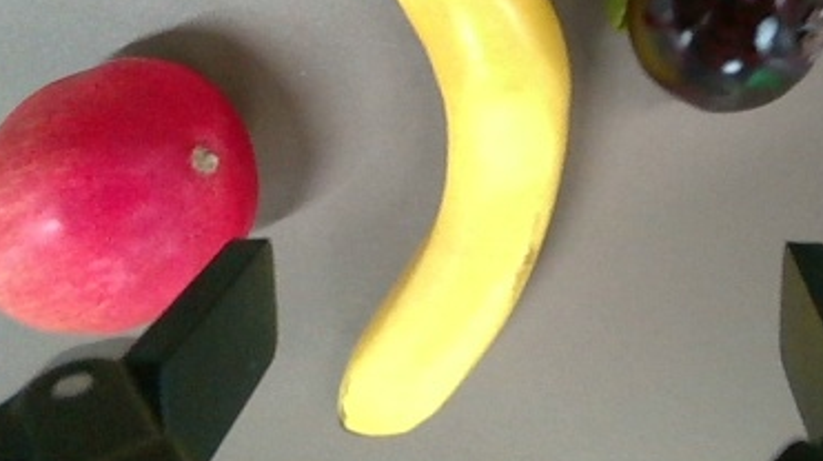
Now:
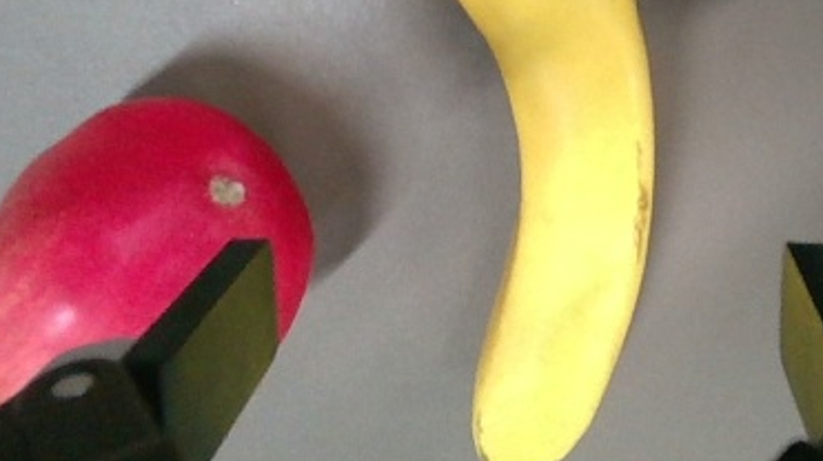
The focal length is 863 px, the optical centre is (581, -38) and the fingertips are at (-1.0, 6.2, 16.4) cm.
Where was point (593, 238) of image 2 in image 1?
[482, 274]
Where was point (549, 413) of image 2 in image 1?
[407, 393]
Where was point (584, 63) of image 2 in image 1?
[514, 142]
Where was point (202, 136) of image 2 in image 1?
[193, 108]
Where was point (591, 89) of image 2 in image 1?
[513, 163]
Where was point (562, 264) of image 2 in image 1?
[451, 286]
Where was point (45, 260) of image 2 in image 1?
[52, 184]
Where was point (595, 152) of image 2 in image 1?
[503, 211]
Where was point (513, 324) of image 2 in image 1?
[398, 319]
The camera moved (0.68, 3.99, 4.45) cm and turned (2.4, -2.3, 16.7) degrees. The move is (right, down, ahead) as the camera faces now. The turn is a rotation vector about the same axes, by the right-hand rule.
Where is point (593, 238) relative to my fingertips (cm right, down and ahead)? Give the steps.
Same point in image 1: (482, 274)
Lens distortion: small
Without the rotation = (482, 274) rotated by (-2.4, 2.3, -16.7) degrees = (615, 325)
Shift in y = 325 - 238 = 87 px
Pixels from centre = 325 - (-38) = 363 px
Depth = (focal length * move down - pixels from centre * move ahead) / shift = (863 * 3.99 - 363 * 4.45) / 87 = (3443.37 - 1615.35) / 87 = 1828.02 / 87 = 21.0 cm
Right of the camera = (x - centre x) * depth / focal length = (593 - 581) * 21.0 / 863 = 0.3 cm
Down from the camera = (y - centre y) * depth / focal length = (238 - (-38)) * 21.0 / 863 = 6.7 cm
From the fingertips = (right, down, depth) - fingertips = (0.3, 6.7, 21.0) - (-1.0, 6.2, 16.4) = (1.3, 0.5, 4.6) cm
Would the fingertips close on that exact spot? no
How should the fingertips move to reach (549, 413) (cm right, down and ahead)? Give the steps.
Same point in image 1: (407, 393)
Lens distortion: small
Without the rotation = (407, 393) rotated by (-2.4, 2.3, -16.7) degrees = (577, 464)
Shift in y = 464 - 413 = 51 px
Pixels from centre = 464 - (-38) = 502 px
Depth = (focal length * move down - pixels from centre * move ahead) / shift = (863 * 3.99 - 502 * 4.45) / 51 = (3443.37 - 2233.9) / 51 = 1209.47 / 51 = 23.7 cm
Right of the camera = (x - centre x) * depth / focal length = (549 - 581) * 23.7 / 863 = -0.9 cm
Down from the camera = (y - centre y) * depth / focal length = (413 - (-38)) * 23.7 / 863 = 12.4 cm
From the fingertips = (right, down, depth) - fingertips = (-0.9, 12.4, 23.7) - (-1.0, 6.2, 16.4) = (0.1, 6.2, 7.3) cm
Would the fingertips close on that exact spot? no
